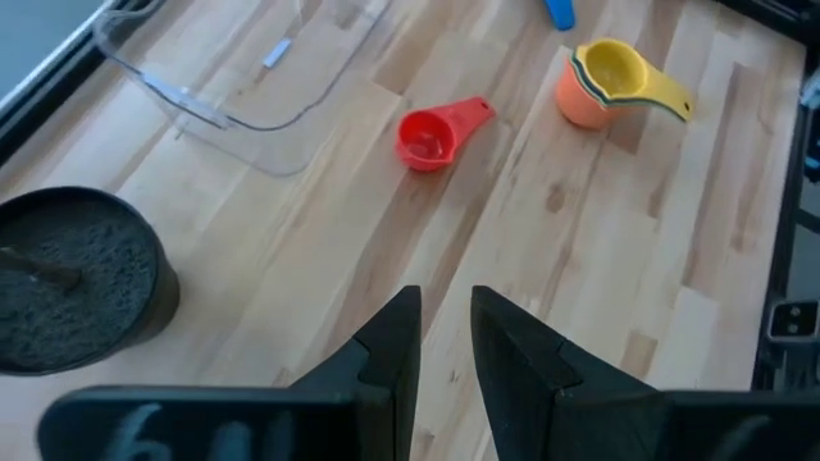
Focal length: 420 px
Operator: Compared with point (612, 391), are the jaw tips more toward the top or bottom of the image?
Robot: top
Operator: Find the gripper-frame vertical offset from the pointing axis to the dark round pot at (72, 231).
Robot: down: 39 mm
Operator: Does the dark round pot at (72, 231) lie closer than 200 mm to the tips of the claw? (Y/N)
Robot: N
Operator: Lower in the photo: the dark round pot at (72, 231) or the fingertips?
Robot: the fingertips
